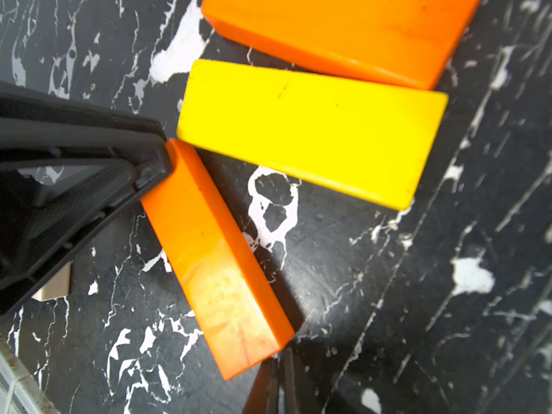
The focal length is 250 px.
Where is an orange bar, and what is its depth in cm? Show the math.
Pixel: (245, 325)
Edges: (166, 178), (262, 360)
Apparent size = √((262 - 166)² + (360 - 178)²) = 206 px
Real size ≈ 7.4 cm
Depth = focal length × real size / apparent size = 250 × 7.4 / 206 = 9.0 cm
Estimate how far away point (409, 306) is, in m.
0.081
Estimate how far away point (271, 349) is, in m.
0.084
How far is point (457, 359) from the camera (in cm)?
7.6
